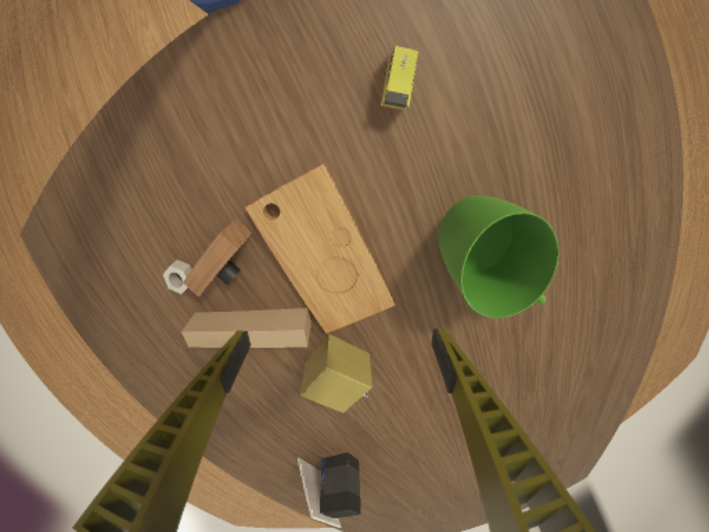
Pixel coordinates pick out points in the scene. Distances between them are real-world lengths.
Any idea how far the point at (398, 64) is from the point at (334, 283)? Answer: 220 mm
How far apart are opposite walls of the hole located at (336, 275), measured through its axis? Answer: 43 mm
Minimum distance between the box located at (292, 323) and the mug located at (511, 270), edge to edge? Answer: 154 mm
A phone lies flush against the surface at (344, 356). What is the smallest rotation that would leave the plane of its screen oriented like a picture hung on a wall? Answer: 0 deg
